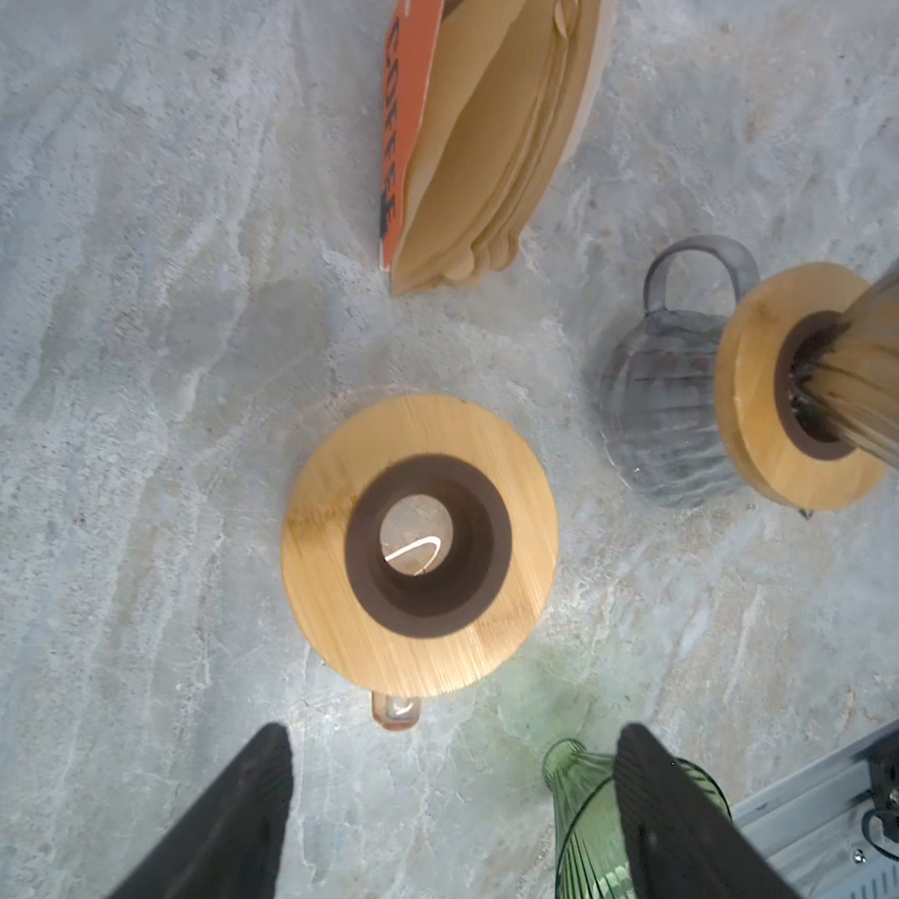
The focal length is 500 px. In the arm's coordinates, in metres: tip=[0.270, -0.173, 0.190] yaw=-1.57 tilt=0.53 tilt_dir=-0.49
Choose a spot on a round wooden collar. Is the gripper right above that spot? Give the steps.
Round wooden collar: pixel (413, 634)
Going straight down, the gripper lands at: (389, 618)
Offset right in the image ≈ 0.008 m
Offset up in the image ≈ -0.006 m
Image right, in the arm's axes = (cos(yaw), sin(yaw)) = (cos(-1.57), sin(-1.57)) = (0.001, -1.000)
Image up, in the arm's axes = (-sin(yaw), cos(yaw)) = (1.000, 0.001)
Move = offset right · image right + offset up · image up = 0.008 · (0.001, -1.000) + (-0.006) · (1.000, 0.001) = (-0.006, -0.008) m
New position = tip + move = (0.270, -0.173) + (-0.006, -0.008) = (0.264, -0.181) m
Length of the move = √((-0.006)² + (-0.008)²) = 0.010 m
Lined up (within 0.02 m)? 0.010 < 0.02, so yes
